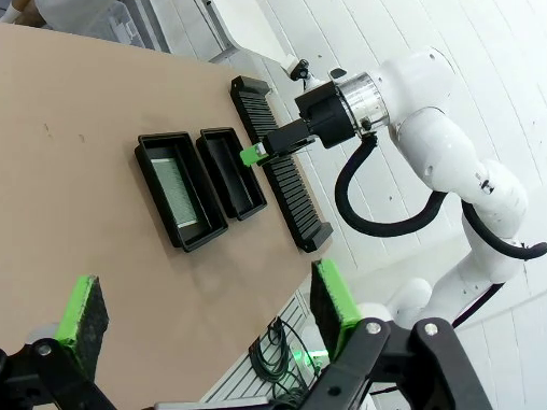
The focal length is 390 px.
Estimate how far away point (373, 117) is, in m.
0.53
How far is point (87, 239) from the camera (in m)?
0.45
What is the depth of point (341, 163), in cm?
199.6
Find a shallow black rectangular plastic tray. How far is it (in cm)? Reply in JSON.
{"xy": [177, 146], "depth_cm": 67.8}
